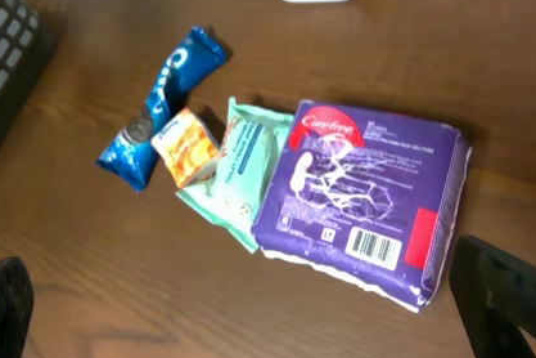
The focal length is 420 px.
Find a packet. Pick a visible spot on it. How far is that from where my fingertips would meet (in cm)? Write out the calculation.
Where the fingertips would meet: pixel (228, 283), depth ≈ 9.5 cm
Packet: pixel (127, 157), depth ≈ 43.2 cm
Forward = object depth - fingertip depth = 43.2 - 9.5 = 33.7 cm
Right of the fingertips ≈ -10.4 cm
Down from the fingertips ≈ -0.6 cm
Total distance = sqrt(forward^2 + right^2 + down^2) = sqrt(33.7^2 + (-10.4)^2 + (-0.6)^2) = 35.3 cm
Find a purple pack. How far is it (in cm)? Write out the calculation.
Position in the image: (356, 216)
Edges: (279, 161), (453, 226)
Size in pixels = sqrt((453 - 279)^2 + (226 - 161)^2) = 186 px
Actual size ≈ 12.4 cm
Distance from the camera = focal length * actual size / size in pixels = 420 * 12.4 / 186 = 28.0 cm
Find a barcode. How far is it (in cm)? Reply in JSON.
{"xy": [374, 247], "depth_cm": 26.4}
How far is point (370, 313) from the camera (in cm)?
30.2
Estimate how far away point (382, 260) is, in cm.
25.9
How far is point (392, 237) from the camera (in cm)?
26.2
